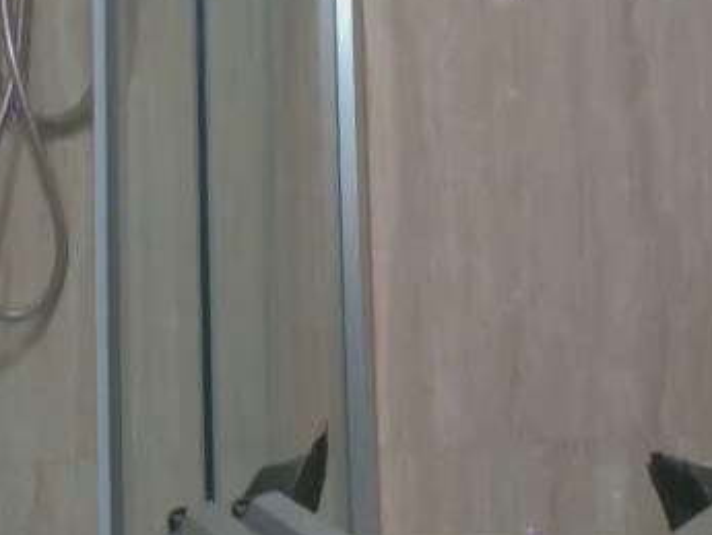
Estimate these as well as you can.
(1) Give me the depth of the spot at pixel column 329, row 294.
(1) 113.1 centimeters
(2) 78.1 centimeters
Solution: 2
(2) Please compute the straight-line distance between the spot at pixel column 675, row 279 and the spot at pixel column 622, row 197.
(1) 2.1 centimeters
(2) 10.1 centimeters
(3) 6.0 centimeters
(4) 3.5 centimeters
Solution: 2
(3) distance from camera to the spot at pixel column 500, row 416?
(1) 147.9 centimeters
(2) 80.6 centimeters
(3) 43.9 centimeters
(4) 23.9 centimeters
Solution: 2
